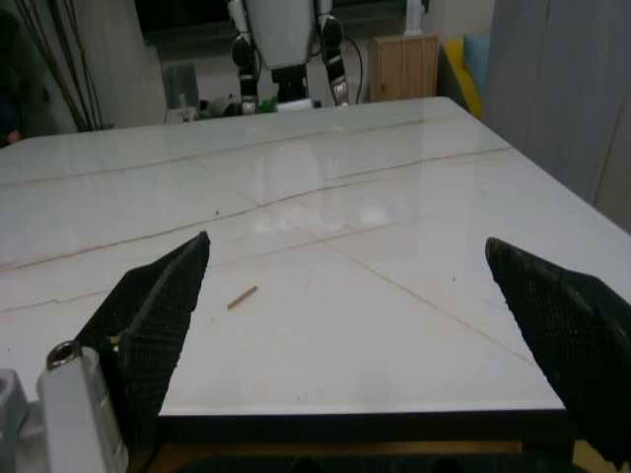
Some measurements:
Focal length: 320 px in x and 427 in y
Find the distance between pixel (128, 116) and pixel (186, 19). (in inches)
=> Close to 33.3 in.
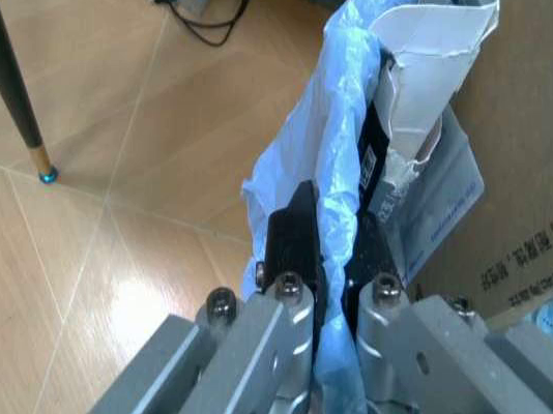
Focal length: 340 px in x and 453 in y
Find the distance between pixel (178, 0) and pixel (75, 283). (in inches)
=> Close to 24.2 in.
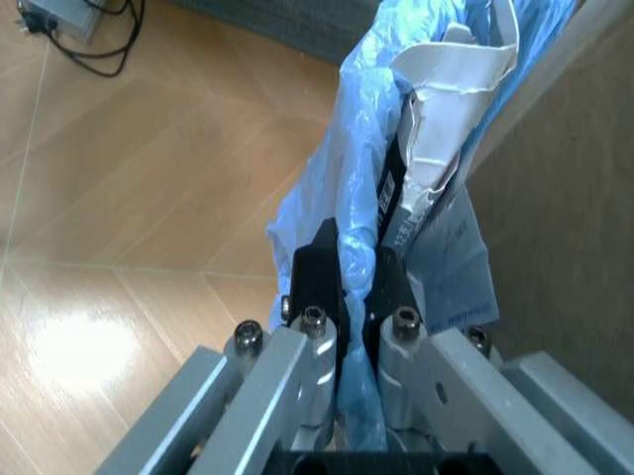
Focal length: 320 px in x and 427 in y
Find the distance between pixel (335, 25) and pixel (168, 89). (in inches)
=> Close to 21.5 in.
